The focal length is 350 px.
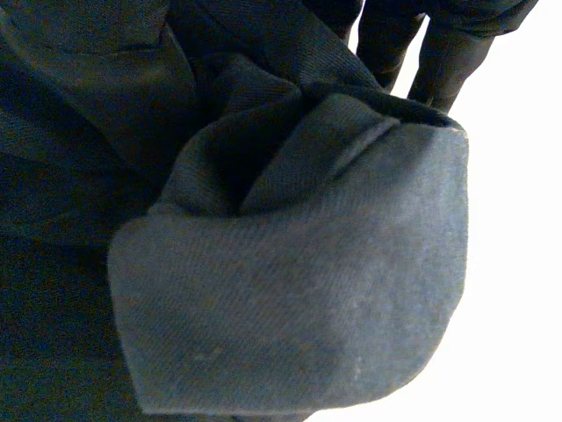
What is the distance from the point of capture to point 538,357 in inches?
20.93

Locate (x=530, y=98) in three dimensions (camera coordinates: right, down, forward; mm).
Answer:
(464, -200, 628)

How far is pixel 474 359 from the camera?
20.77 inches

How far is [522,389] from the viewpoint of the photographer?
1.708 feet

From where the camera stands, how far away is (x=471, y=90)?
627 mm

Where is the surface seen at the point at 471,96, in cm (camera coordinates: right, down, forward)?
(35.1, -20.3, 62.4)

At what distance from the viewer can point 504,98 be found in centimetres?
62.6

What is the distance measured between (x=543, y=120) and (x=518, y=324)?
1.202 ft

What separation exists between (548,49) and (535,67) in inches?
1.92

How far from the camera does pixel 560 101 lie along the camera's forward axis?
62.9cm

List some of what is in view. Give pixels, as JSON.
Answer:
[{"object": "folded cloth", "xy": [299, 291]}]

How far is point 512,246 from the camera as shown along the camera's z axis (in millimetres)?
568

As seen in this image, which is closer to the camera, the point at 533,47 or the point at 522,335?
the point at 522,335

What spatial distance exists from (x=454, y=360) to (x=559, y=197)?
33.7cm

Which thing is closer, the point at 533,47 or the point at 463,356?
the point at 463,356

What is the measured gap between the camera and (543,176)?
597 mm

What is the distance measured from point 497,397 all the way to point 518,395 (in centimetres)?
3.3
